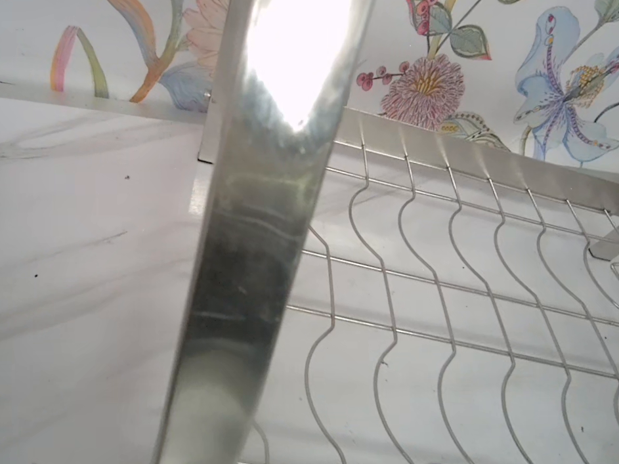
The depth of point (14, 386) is 20.5 cm.
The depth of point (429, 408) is 29.0 cm.
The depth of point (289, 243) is 8.4 cm.
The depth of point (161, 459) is 10.1 cm.
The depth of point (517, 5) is 46.1 cm.
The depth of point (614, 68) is 54.7 cm.
